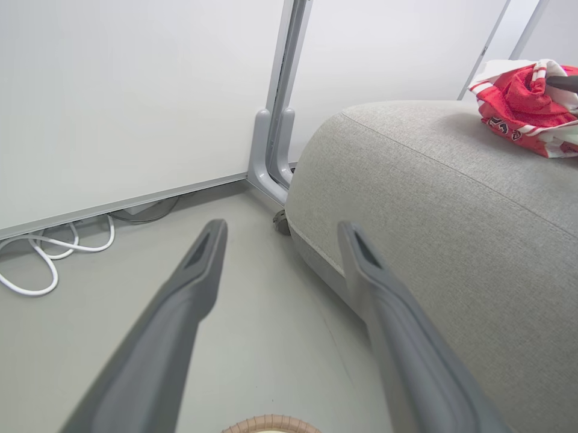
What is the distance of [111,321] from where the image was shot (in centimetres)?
46.3

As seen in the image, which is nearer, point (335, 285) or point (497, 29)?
point (335, 285)

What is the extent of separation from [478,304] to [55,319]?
0.59m

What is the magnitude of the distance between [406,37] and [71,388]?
3.626 ft

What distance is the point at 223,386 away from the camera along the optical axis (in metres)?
0.42

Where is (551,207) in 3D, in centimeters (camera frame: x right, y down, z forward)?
(26.4, -0.9, 28.5)

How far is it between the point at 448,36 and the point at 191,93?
3.177ft

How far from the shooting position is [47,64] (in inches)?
14.83

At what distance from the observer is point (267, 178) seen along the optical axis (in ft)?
2.47

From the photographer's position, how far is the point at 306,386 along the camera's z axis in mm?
445

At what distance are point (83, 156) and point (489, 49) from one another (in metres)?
1.54

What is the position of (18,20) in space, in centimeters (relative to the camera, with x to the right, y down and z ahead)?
(-33.0, -24.0, 33.3)

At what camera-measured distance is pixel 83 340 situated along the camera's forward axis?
0.43 m

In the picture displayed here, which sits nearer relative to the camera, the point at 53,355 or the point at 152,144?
the point at 53,355

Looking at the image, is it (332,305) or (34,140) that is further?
(332,305)

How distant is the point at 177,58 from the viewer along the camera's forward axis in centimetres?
48.4

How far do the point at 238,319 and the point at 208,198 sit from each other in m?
0.36

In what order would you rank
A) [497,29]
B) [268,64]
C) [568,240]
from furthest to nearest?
[497,29] > [268,64] > [568,240]

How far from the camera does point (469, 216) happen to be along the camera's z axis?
0.32 metres

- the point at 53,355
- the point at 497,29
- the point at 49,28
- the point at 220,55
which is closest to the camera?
the point at 49,28

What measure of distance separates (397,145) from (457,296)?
7.86 inches

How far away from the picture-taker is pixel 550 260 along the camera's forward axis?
0.27 meters

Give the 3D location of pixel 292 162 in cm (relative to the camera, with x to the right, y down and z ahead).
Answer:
(1.0, -16.0, 86.2)
